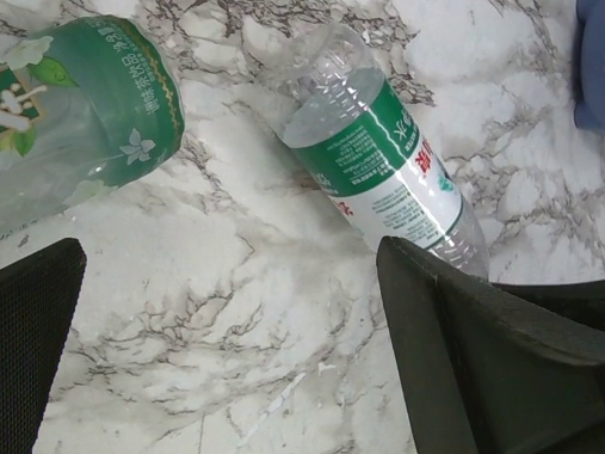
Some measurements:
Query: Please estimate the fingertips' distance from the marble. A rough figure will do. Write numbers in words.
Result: eighteen centimetres
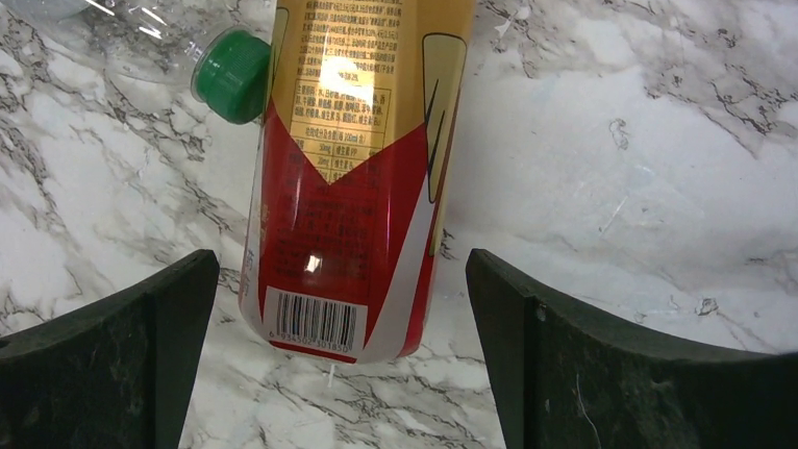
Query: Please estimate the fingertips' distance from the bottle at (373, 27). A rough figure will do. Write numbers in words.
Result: seven centimetres
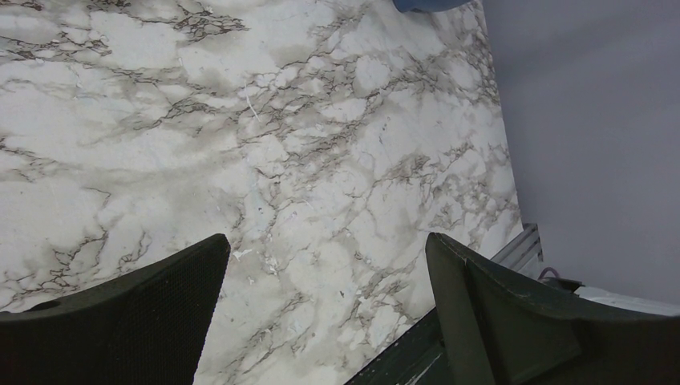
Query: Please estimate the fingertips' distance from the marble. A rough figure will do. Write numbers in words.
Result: twenty-two centimetres
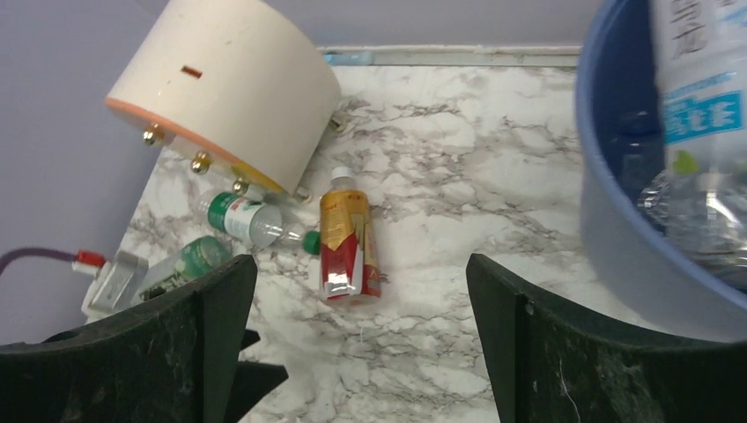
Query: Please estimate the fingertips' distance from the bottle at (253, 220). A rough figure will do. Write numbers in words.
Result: forty-two centimetres
